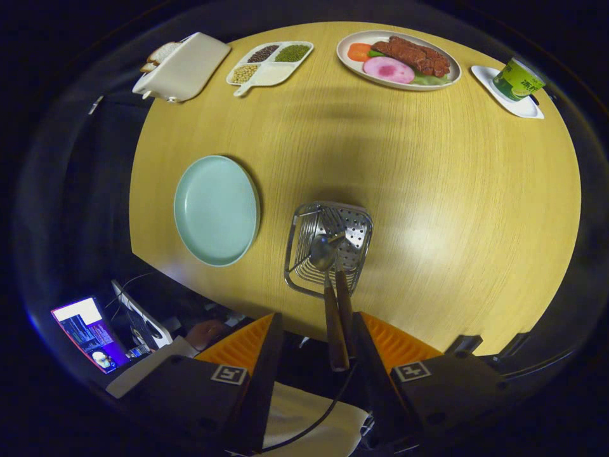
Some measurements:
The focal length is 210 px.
Estimate the distance that separates the point at [229, 160] and the pale green plate at [216, 209].
(A) 51 mm
(B) 100 mm
(C) 71 mm

(B)

What's the length of the vector from the point at [453, 298] to the point at [458, 308]?
(A) 26 mm
(B) 6 mm
(C) 12 mm
(D) 53 mm

(A)

Depth to the pale green plate at [216, 209], please.
(A) 180 mm
(B) 96 mm
(C) 337 mm

(C)

For this image, determine the depth of the point at [453, 298].
(A) 400 mm
(B) 716 mm
(C) 125 mm
(D) 224 mm

(D)

Now find how far the point at [374, 115] is from the point at [358, 191].
(A) 1018 mm
(B) 257 mm
(C) 512 mm
(D) 129 mm

(D)

Quick one: depth of the point at [358, 191]?
(A) 133 mm
(B) 257 mm

(B)

closest to cam between the point at [210, 104] and the point at [374, 115]?
(A) the point at [210, 104]
(B) the point at [374, 115]

(B)

